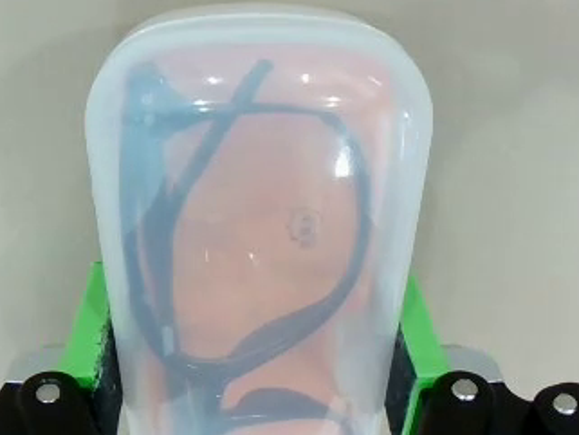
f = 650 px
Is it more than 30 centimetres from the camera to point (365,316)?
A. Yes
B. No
B
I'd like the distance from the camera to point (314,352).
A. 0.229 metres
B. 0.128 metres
B
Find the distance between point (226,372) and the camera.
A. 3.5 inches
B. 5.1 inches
B
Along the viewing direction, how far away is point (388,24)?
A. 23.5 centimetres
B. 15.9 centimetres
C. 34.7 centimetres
B
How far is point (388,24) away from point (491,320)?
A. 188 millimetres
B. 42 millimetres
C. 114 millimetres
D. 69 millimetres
C
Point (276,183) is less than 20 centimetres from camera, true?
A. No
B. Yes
B
